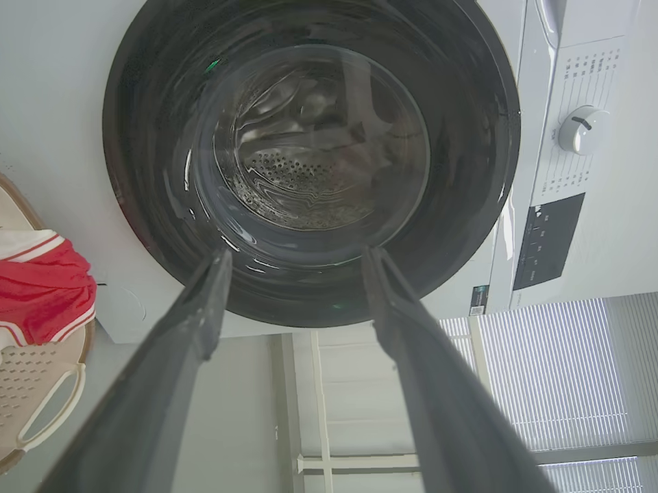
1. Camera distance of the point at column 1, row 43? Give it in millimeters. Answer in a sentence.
Measured from the camera, the point at column 1, row 43 is 338 millimeters away.
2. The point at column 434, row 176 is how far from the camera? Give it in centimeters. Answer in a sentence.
The depth of the point at column 434, row 176 is 43.2 centimeters.
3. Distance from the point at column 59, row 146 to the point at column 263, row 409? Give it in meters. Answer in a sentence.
The vector from the point at column 263, row 409 to the point at column 59, row 146 has a length of 1.508 meters.
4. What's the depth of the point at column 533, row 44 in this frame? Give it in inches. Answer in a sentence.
The depth of the point at column 533, row 44 is 14.3 inches.
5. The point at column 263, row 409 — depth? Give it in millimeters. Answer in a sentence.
In camera coordinates, the point at column 263, row 409 has a depth of 1609 millimeters.
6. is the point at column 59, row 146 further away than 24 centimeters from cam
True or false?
true
